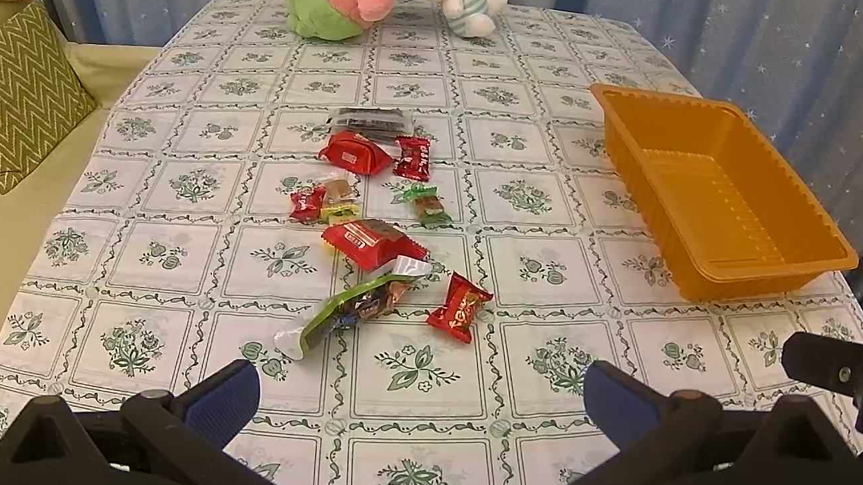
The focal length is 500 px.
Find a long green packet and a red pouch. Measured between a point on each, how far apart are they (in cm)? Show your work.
Long green packet: pixel (370, 298), depth ≈ 32.6 cm
Red pouch: pixel (463, 301), depth ≈ 33.7 cm
Offset in the image plane ≈ 6.2 cm
Depth offset = 33.7 - 32.6 = 1.1 cm
Straight-line distance = √(offset in the image plane² + depth offset²) = √(6.2² + 1.1²) = 6.3 cm
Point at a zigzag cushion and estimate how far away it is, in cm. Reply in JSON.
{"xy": [14, 90], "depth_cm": 84.0}
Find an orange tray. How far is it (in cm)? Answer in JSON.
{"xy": [738, 226], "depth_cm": 44.9}
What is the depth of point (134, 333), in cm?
31.2
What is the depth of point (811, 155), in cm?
100.2
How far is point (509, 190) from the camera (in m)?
0.45
